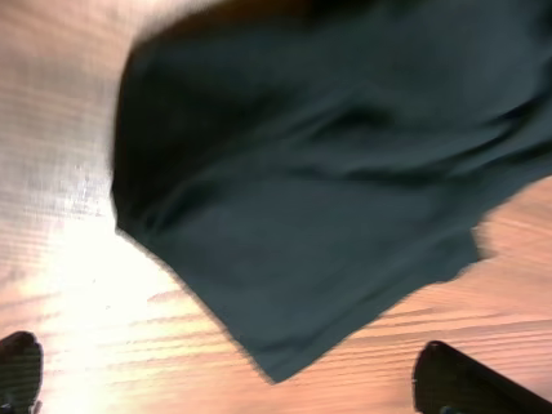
Seen from the camera, the spot at pixel column 543, row 54 lies at a depth of 205 mm.
The distance between the lens and the spot at pixel column 208, row 382 is 260 mm.
The distance between the lens and the spot at pixel column 397, row 406 is 380 mm.
In camera coordinates, the spot at pixel column 222, row 170 has a depth of 174 mm.
Measured from the camera, the spot at pixel column 413, row 38 is 174 mm away.
The photo places the spot at pixel column 334, row 383 at a depth of 317 mm.
The spot at pixel column 533, row 10 is at a depth of 190 mm.
